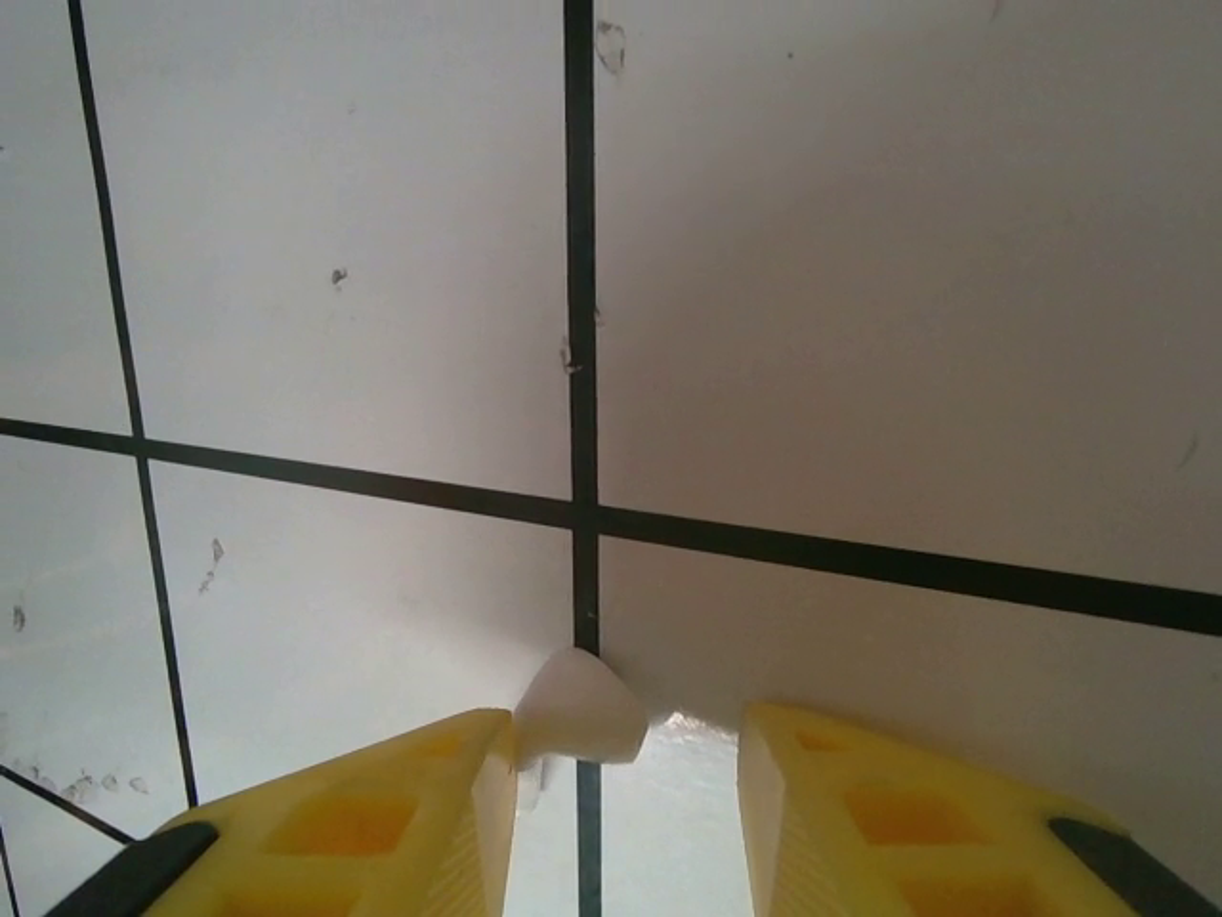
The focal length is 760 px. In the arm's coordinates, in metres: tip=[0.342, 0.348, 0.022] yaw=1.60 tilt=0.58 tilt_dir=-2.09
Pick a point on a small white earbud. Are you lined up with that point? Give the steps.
Small white earbud: at (583, 709)
Spot straight below the gripper: (652, 719)
Gap right in the picture ≈ -0.008 m
Gap up in the picture ≈ 0.001 m
Picture right, in the arm's axes = (cos(yaw), sin(yaw)) = (cos(1.60), sin(1.60)) = (-0.029, 1.000)
Picture up, in the arm's axes = (-sin(yaw), cos(yaw)) = (-1.000, -0.029)
Move = gap right × picture right + gap up × picture up = -0.008 × (-0.029, 1.000) + 0.001 × (-1.000, -0.029) = (-0.001, -0.008) m
New position = tip + move = (0.342, 0.348) + (-0.001, -0.008) = (0.341, 0.340) m
Length of the move = √((-0.001)² + (-0.008)²) = 0.008 m
Lined up (within 0.02 m)? 0.008 < 0.02, so yes
